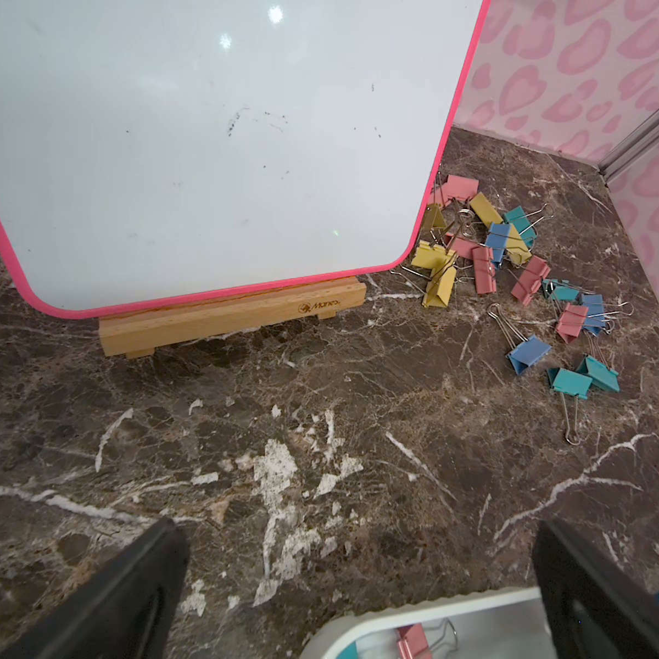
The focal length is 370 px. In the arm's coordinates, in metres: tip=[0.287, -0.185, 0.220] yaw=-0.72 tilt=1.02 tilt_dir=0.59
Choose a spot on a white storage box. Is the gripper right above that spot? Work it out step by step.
White storage box: at (414, 613)
Where the gripper would land: (250, 540)
Offset right in the image ~ 0.093 m
Offset up in the image ~ -0.037 m
Image right, in the arm's axes = (cos(yaw), sin(yaw)) = (cos(-0.72), sin(-0.72)) = (0.752, -0.659)
Image up, in the arm's axes = (-sin(yaw), cos(yaw)) = (0.659, 0.752)
Move = offset right * image right + offset up * image up = 0.093 * (0.752, -0.659) + (-0.037) * (0.659, 0.752) = (0.046, -0.089) m
Target = tip + move = (0.287, -0.185) + (0.046, -0.089) = (0.333, -0.274) m
Distance to move = sqrt(0.046**2 + (-0.089)**2) = 0.100 m
Lined up (within 0.02 m)? 0.100 >= 0.02, so no
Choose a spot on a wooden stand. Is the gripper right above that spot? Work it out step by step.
Wooden stand: at (233, 319)
Where the gripper would land: (250, 540)
Offset right in the image ~ -0.038 m
Offset up in the image ~ 0.130 m
Image right, in the arm's axes = (cos(yaw), sin(yaw)) = (cos(-0.72), sin(-0.72)) = (0.752, -0.659)
Image up, in the arm's axes = (-sin(yaw), cos(yaw)) = (0.659, 0.752)
Move = offset right * image right + offset up * image up = -0.038 * (0.752, -0.659) + 0.130 * (0.659, 0.752) = (0.057, 0.123) m
Target = tip + move = (0.287, -0.185) + (0.057, 0.123) = (0.344, -0.062) m
Distance to move = sqrt(0.057**2 + 0.123**2) = 0.136 m
Lined up (within 0.02 m)? 0.136 >= 0.02, so no
